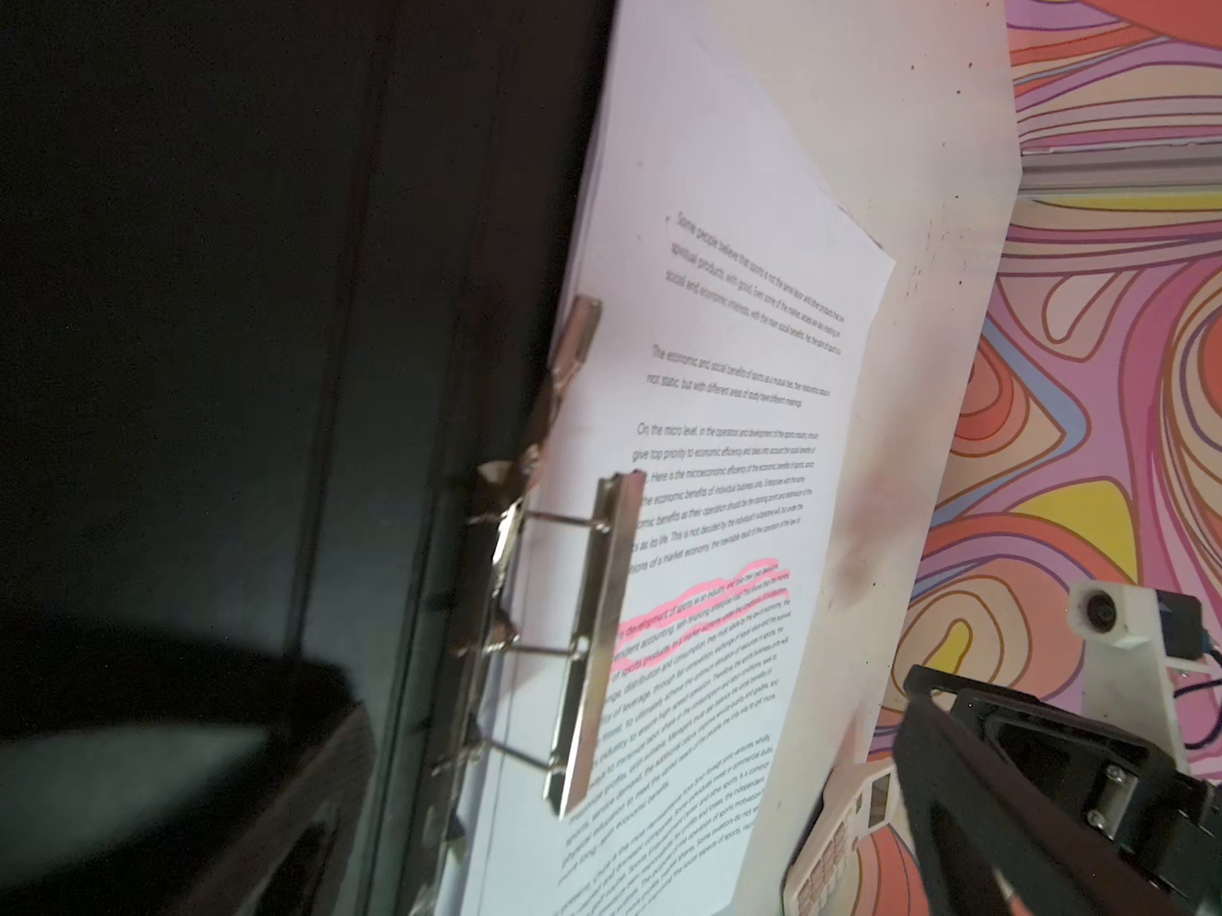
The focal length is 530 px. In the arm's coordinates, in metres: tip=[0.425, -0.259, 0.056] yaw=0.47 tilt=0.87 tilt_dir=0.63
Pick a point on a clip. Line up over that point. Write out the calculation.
Clip: at (598, 641)
Going straight down, the gripper lands at: (507, 658)
Gap right in the picture ~ 0.010 m
Gap up in the picture ~ 0.007 m
Picture right, in the arm's axes = (cos(yaw), sin(yaw)) = (cos(0.47), sin(0.47)) = (0.892, 0.453)
Picture up, in the arm's axes = (-sin(yaw), cos(yaw)) = (-0.453, 0.892)
Move = gap right * picture right + gap up * picture up = 0.010 * (0.892, 0.453) + 0.007 * (-0.453, 0.892) = (0.006, 0.011) m
Goal = tip + move = (0.425, -0.259) + (0.006, 0.011) = (0.431, -0.248) m
Distance to move = sqrt(0.006**2 + 0.011**2) = 0.013 m
Lined up before moving (within 0.02 m)? 0.013 < 0.02, so yes
